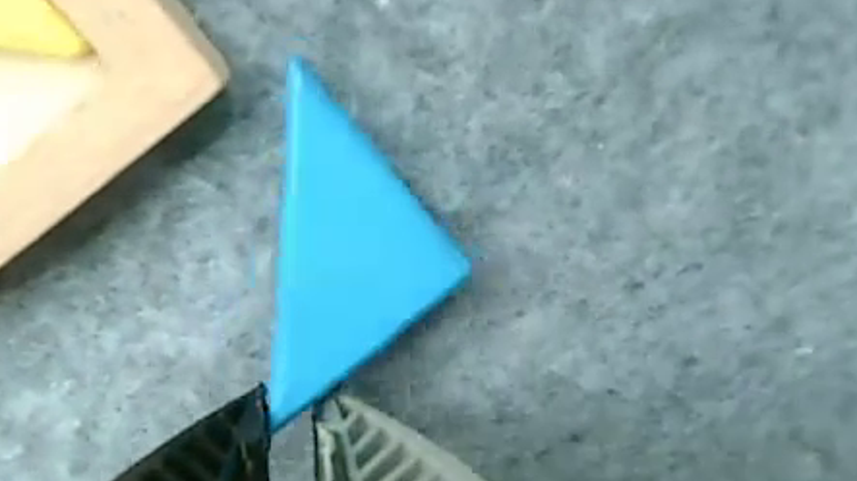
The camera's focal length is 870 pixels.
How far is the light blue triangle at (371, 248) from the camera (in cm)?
11.2
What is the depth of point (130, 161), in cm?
10.6
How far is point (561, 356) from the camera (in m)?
0.127
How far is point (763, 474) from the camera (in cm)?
13.5
